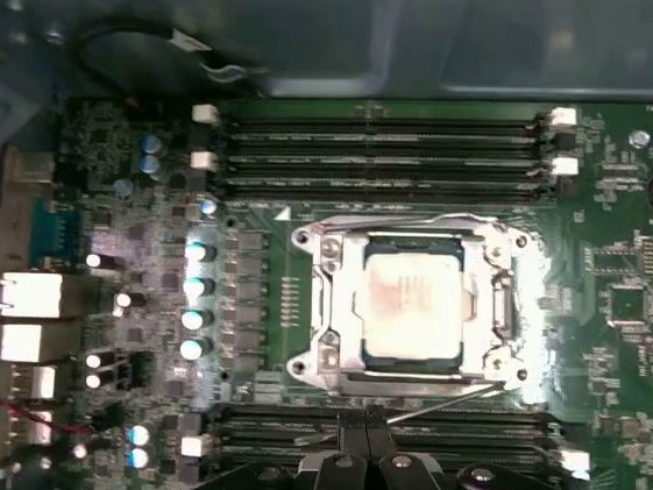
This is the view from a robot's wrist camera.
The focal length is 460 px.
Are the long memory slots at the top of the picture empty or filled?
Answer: The long memory slots at the top look empty.
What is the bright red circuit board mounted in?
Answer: The circuit board is green, not red; it sits in a grey metal case.
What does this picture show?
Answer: A gripper reaches over a green computer circuit board with a processor in a metal-framed socket and long black slots above and below it.
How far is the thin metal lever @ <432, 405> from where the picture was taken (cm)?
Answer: approx. 19.0 centimetres
